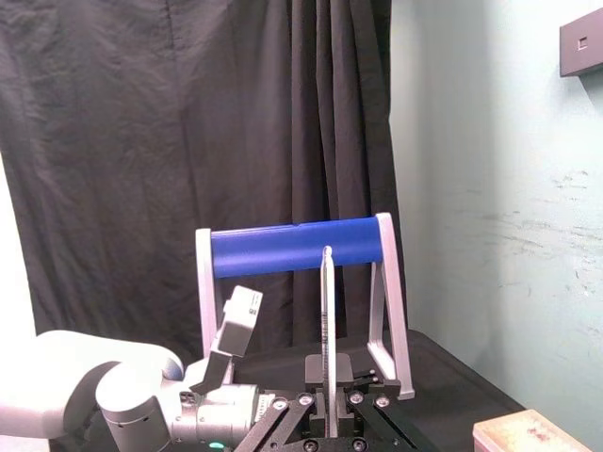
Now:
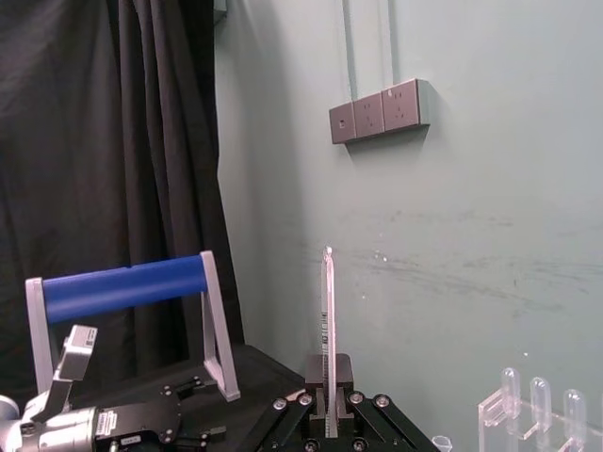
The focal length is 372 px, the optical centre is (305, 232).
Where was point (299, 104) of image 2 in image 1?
[503, 33]
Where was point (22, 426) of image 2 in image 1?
[181, 393]
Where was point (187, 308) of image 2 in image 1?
[347, 279]
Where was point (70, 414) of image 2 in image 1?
[229, 389]
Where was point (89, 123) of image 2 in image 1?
[260, 82]
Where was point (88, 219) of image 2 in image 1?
[255, 180]
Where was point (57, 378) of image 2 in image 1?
[215, 349]
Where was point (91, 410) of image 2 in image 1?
[252, 388]
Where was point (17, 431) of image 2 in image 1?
[177, 397]
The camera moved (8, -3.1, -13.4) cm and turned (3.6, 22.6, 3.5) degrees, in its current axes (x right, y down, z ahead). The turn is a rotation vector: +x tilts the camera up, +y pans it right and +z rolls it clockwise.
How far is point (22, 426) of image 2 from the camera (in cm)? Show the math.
Match in image 1: (181, 393)
Lens distortion: small
Corrected for the turn = (181, 393) rotated by (-3.6, -22.6, -3.5) degrees = (-12, 483)
Disparity in y = 483 − 426 = 57 px
Pixels from centre = 483 − 232 = 251 px
Depth = (focal length × move down − pixels from centre × move ahead) / disparity = (372 × (-3.1) − 251 × (-13.4)) / 57 = (-1153.2 − (-3363.4)) / 57 = 2210.2 / 57 = 38.8 cm
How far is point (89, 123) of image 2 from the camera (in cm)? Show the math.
Match in image 1: (260, 82)
Lens distortion: small
Corrected for the turn = (260, 82) rotated by (-3.6, -22.6, -3.5) degrees = (88, 98)
Disparity in y = 98 − 123 = -25 px
Pixels from centre = 98 − 232 = -134 px
Depth = (focal length × move down − pixels from centre × move ahead) / disparity = (372 × (-3.1) − (-134) × (-13.4)) / (-25) = (-1153.2 − 1795.6) / (-25) = -2948.8 / (-25) = 118.0 cm
